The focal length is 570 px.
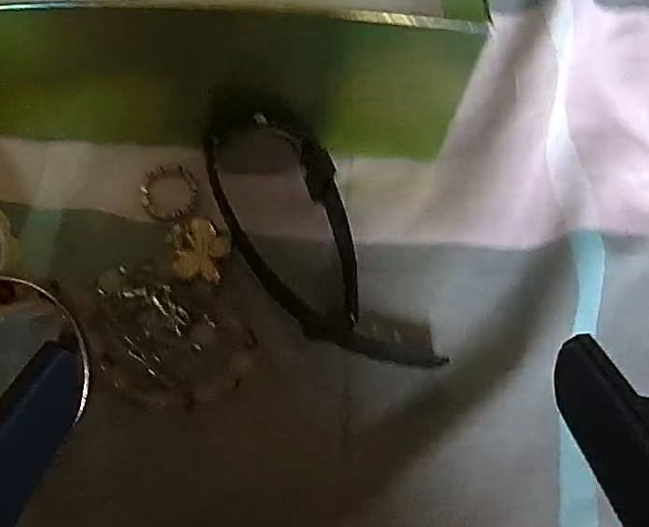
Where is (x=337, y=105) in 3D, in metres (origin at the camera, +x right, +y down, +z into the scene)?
(0.005, -0.053, 0.187)

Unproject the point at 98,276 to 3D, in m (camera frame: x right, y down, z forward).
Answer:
(-0.078, 0.006, 0.187)

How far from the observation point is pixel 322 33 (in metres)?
0.155

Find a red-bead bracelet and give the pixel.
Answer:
[3, 320]

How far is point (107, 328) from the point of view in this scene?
0.585 ft

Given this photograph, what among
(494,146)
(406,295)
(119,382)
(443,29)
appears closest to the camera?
(443,29)

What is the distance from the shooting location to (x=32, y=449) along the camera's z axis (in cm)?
8.5

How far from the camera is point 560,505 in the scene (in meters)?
0.169

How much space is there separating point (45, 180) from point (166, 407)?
9.8cm

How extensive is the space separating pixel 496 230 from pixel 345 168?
2.42 inches

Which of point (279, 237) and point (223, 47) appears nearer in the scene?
point (223, 47)

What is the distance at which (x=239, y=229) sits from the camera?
0.190m

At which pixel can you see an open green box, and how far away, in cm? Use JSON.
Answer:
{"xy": [141, 78], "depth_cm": 17.3}

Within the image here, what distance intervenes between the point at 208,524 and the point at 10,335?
3.58 inches

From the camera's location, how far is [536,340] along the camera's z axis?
190mm

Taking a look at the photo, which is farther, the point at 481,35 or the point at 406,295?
the point at 406,295

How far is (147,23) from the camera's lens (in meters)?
0.149

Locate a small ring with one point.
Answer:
(169, 191)

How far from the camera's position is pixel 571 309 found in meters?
0.193

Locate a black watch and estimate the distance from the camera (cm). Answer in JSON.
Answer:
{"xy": [343, 246], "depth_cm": 19.1}

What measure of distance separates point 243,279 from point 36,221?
0.081 metres
